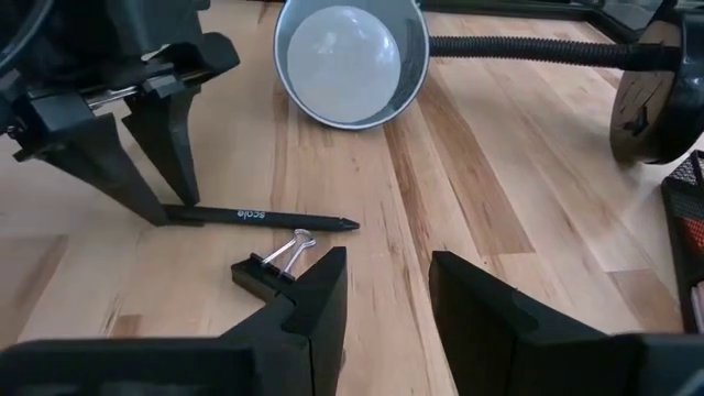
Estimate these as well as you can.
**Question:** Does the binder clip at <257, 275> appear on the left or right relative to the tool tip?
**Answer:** left

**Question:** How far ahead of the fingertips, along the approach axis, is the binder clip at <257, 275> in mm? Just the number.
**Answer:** 82

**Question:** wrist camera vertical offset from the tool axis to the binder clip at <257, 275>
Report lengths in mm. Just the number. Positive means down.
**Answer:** +59

